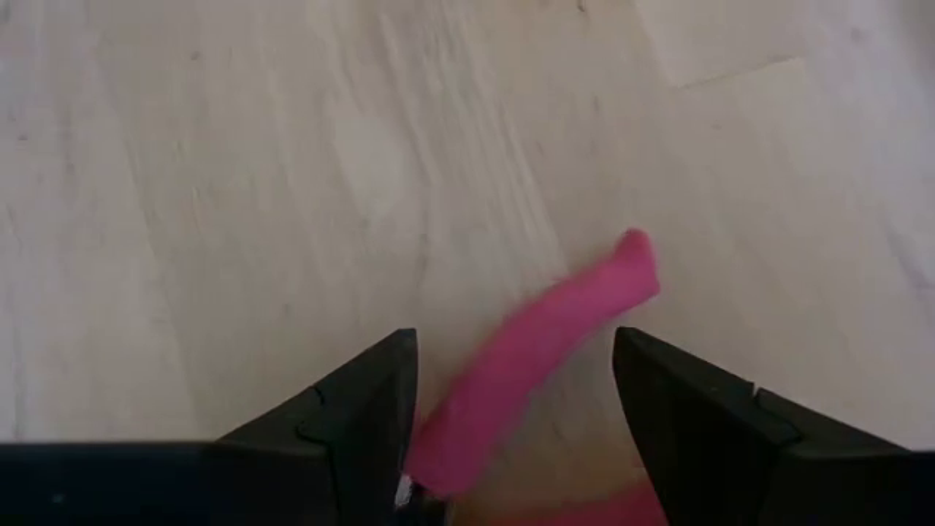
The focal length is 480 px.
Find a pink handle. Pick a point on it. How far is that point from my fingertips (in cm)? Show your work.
Where the fingertips would meet: pixel (514, 345), depth ≈ 10.9 cm
Pink handle: pixel (531, 345), depth ≈ 10.6 cm
Forward = object depth − fingertip depth = 10.6 − 10.9 = -0.3 cm
Right of the fingertips ≈ 0.3 cm
Down from the fingertips ≈ -0.1 cm
Straight-line distance = √(forward² + right² + down²) = √((-0.3)² + 0.3² + (-0.1)²) = 0.4 cm
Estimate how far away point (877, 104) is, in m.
0.140
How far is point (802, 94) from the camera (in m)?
0.138
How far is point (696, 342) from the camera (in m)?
0.122
